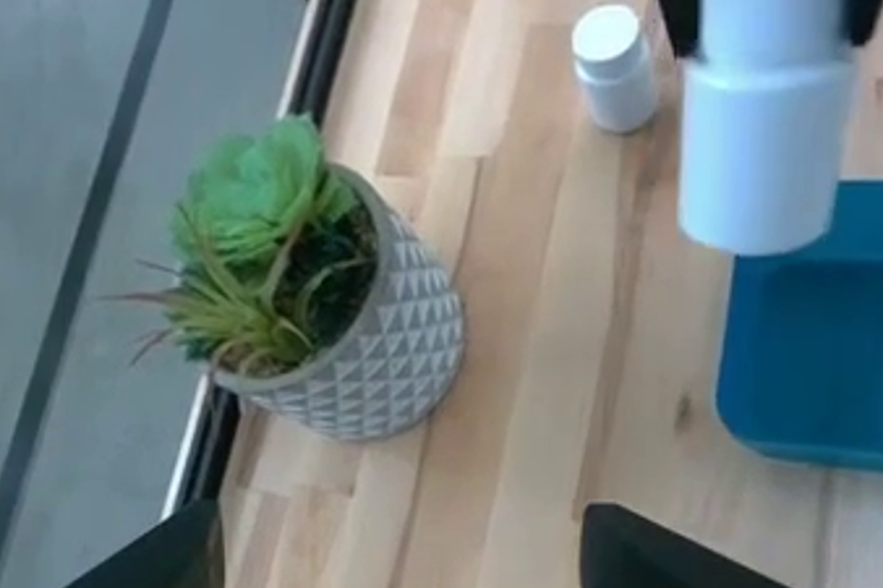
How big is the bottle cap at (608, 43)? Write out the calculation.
Physical span ≈ 3.8 cm
Edges: (608, 6), (608, 74)
Apparent span = 74 − 6 = 68 px
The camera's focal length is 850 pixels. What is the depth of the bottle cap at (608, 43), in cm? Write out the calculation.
Depth = focal length × physical span / apparent span = 850 × 3.8 / 68 = 47.5 cm
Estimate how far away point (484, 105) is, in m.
0.563
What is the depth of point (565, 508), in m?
0.465
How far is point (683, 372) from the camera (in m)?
0.457
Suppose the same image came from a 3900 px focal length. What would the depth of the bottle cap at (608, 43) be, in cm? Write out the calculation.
Depth = focal length × physical span / apparent span = 3900 × 3.8 / 68 = 217.9 cm
